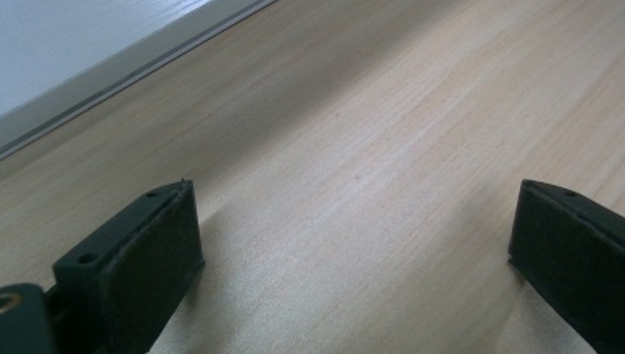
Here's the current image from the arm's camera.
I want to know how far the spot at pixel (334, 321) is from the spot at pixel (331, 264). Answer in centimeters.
1.5 cm
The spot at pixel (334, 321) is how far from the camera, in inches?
3.6 in
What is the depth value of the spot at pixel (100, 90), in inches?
4.9 in
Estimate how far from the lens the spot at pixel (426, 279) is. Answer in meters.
0.096 m
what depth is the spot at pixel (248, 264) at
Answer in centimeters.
9.8 cm
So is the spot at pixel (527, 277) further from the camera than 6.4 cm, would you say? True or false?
true
